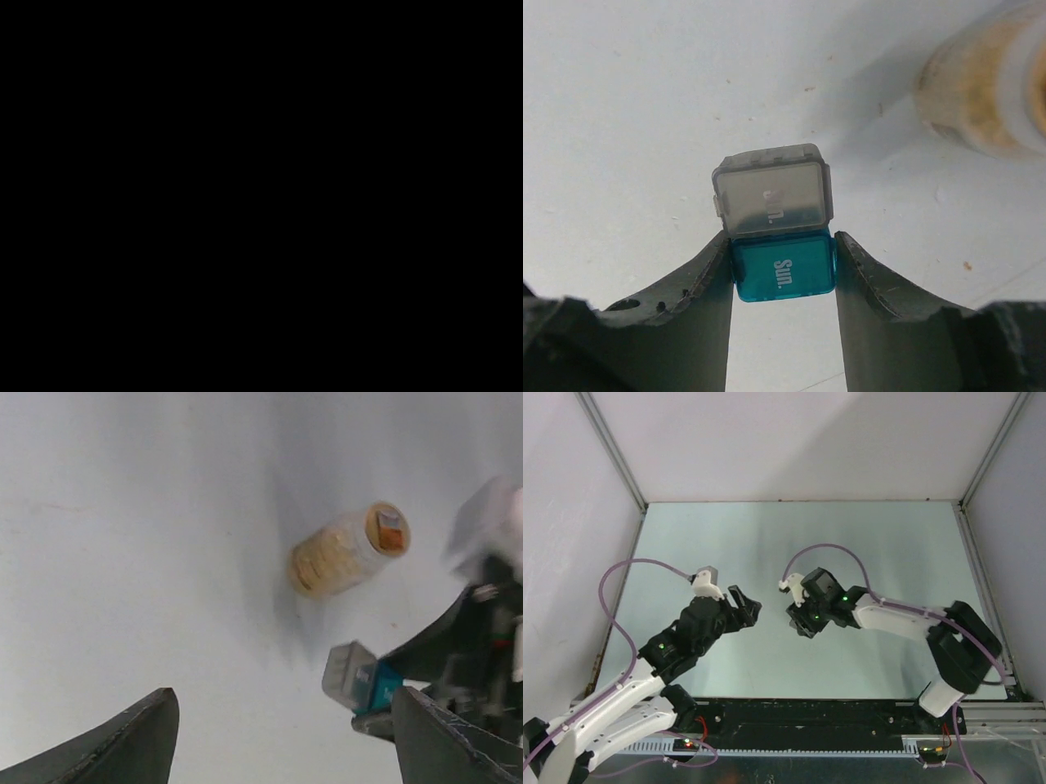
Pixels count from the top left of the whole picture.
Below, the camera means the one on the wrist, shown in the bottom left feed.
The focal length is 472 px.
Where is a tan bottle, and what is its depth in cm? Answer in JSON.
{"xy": [349, 551], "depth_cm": 31.0}
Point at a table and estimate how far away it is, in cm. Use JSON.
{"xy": [39, 542], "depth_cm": 28.5}
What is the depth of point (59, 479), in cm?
29.8
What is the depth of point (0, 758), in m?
0.255
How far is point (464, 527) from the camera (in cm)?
19.6
